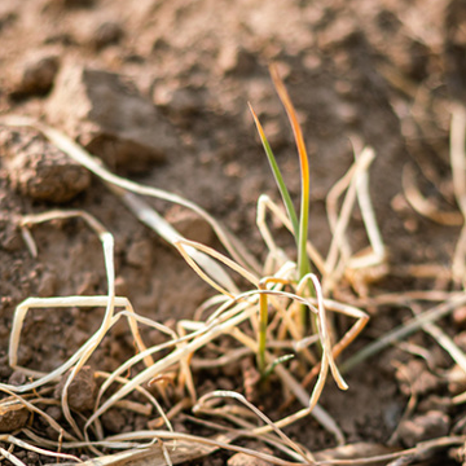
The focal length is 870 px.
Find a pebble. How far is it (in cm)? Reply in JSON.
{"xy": [109, 118], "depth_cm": 30.1}
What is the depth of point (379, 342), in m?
0.294
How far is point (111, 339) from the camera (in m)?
0.279
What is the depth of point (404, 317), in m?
0.307
